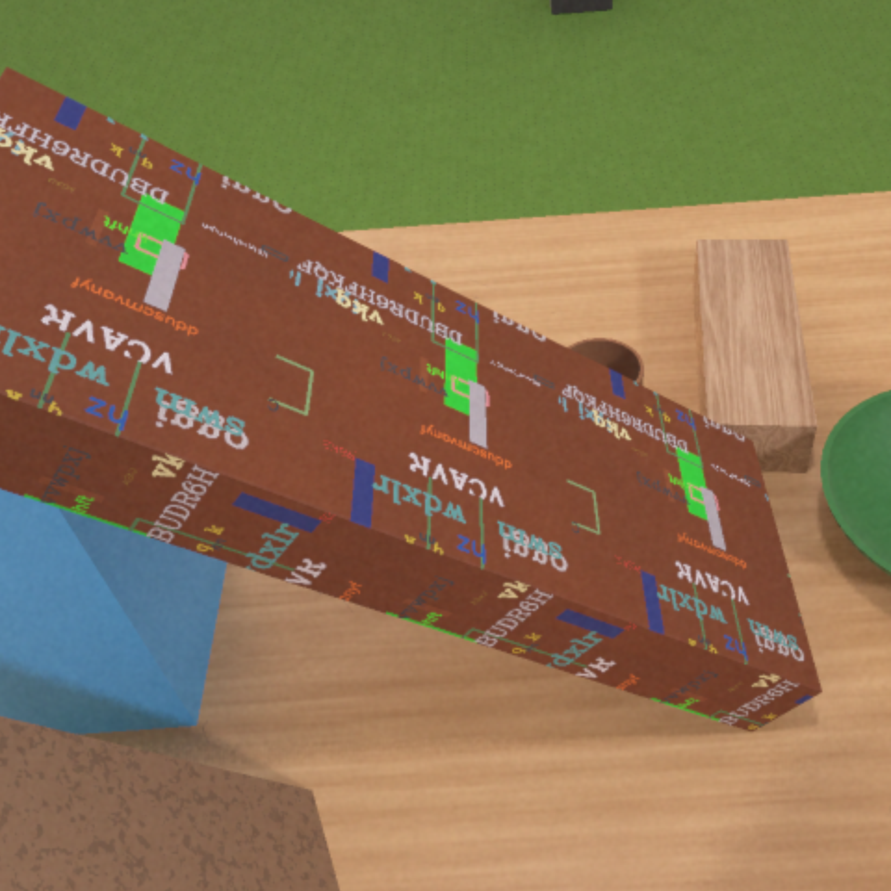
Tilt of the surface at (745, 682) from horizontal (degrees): 90
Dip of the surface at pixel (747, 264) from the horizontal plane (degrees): 0
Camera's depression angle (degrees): 47
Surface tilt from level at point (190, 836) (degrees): 59
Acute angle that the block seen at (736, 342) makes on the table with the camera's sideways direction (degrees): 82
